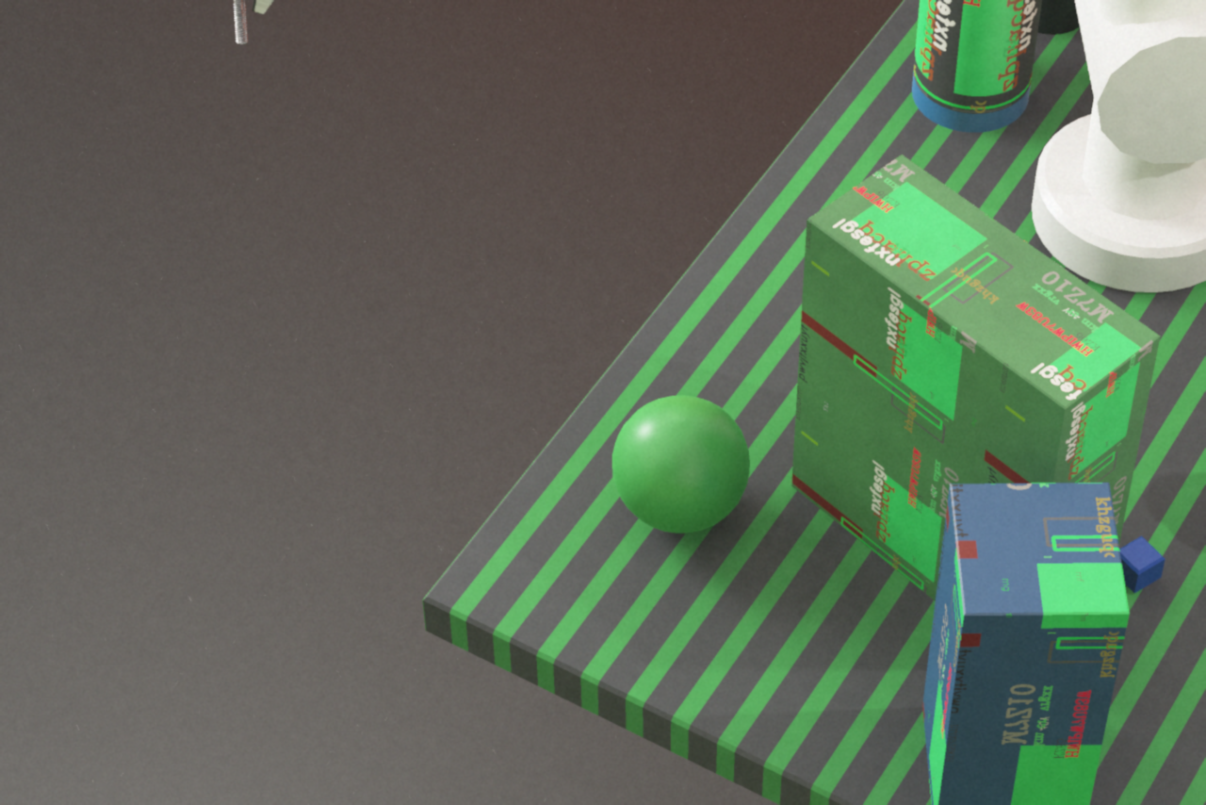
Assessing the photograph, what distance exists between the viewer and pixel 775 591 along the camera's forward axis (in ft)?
4.72

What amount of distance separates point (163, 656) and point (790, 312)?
3.732ft

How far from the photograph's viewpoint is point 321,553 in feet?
8.62

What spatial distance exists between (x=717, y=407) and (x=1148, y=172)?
0.28 metres

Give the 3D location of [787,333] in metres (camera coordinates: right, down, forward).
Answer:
(0.101, -0.038, 1.556)

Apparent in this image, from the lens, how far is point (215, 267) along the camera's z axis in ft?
9.41

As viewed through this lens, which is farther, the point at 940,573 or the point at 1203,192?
the point at 1203,192

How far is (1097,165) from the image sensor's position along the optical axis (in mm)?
1555

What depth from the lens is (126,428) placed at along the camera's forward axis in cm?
272.9

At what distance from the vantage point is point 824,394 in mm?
1409

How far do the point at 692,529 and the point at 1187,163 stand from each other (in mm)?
344

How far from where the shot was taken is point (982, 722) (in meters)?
1.27

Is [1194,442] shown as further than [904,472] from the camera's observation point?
Yes

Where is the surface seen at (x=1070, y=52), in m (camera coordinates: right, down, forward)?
(0.280, -0.210, 1.703)

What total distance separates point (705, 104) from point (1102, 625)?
1846 mm

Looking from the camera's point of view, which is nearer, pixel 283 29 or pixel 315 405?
pixel 315 405

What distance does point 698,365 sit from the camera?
1.54m
